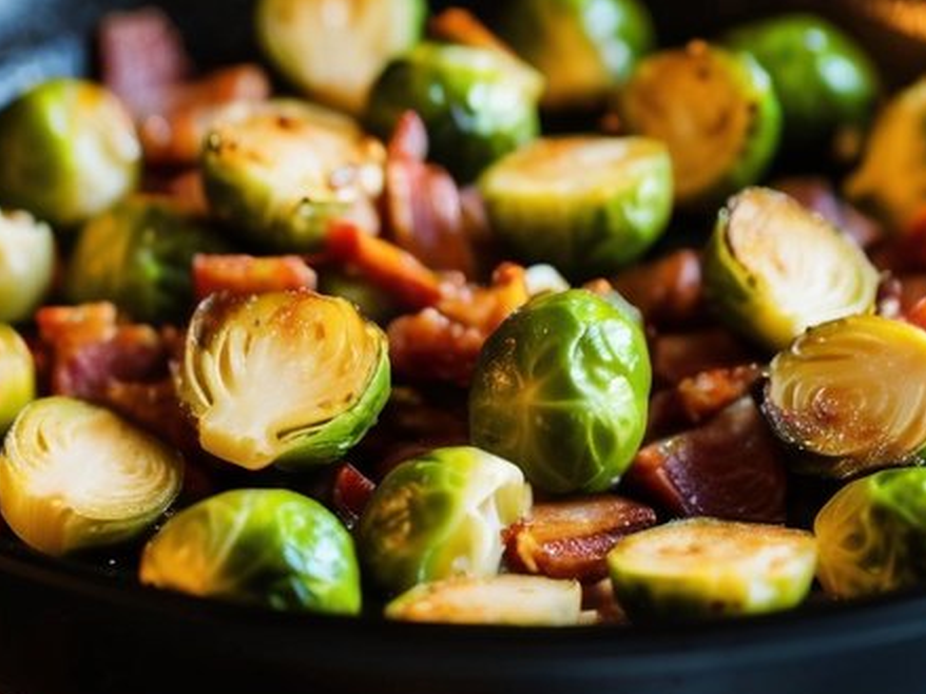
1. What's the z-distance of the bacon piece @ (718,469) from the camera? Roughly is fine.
27 inches
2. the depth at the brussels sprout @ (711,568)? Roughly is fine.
25 inches
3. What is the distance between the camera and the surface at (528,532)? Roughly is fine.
26 inches
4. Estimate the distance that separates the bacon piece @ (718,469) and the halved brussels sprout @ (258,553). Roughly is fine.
4 inches
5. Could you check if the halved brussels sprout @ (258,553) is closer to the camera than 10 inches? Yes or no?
No
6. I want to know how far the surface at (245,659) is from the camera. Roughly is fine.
23 inches
